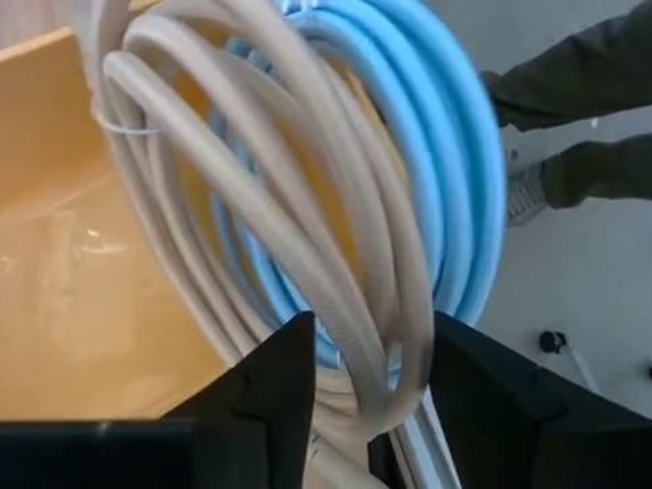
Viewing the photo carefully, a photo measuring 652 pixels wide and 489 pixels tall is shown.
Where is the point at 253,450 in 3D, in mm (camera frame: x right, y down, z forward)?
(-9, 24, 52)

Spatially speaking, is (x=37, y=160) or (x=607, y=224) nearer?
(x=37, y=160)

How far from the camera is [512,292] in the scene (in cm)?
115.6

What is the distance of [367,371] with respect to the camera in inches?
3.65

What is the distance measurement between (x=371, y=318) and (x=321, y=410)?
0.040m

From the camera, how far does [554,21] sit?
1220 mm

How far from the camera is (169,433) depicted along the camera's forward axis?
0.115ft

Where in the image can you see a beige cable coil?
[281, 204]

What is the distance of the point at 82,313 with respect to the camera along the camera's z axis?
0.193m

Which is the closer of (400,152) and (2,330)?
(400,152)

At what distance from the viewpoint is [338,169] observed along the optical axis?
87mm

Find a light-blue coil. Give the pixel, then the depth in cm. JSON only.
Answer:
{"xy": [432, 177], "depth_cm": 10.1}

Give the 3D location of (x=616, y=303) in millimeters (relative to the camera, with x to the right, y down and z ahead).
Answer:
(817, 166, 1223)

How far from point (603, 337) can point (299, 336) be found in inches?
54.53

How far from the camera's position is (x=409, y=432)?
0.173 metres

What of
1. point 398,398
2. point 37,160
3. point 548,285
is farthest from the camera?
point 548,285

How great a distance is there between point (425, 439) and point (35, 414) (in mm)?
162

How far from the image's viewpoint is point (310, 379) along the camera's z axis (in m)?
0.090

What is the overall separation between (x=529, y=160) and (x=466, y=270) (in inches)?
45.67
